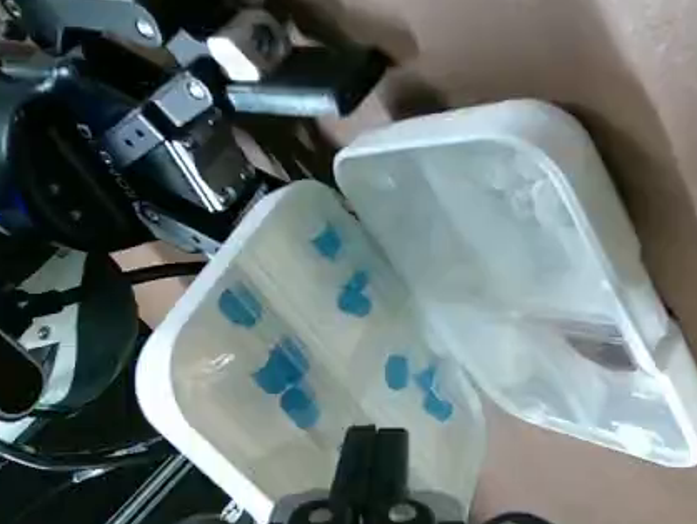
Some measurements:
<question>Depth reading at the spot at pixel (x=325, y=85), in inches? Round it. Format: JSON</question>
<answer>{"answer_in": 6}</answer>
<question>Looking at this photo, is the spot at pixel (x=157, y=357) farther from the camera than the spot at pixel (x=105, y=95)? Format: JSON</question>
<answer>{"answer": false}</answer>
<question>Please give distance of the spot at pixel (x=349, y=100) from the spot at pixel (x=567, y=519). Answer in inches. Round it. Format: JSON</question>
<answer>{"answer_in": 10}</answer>
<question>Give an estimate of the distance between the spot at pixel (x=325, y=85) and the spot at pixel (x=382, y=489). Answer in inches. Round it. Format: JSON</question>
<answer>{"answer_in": 3}</answer>
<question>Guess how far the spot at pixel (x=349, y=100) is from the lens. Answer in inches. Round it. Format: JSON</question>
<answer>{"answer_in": 6}</answer>
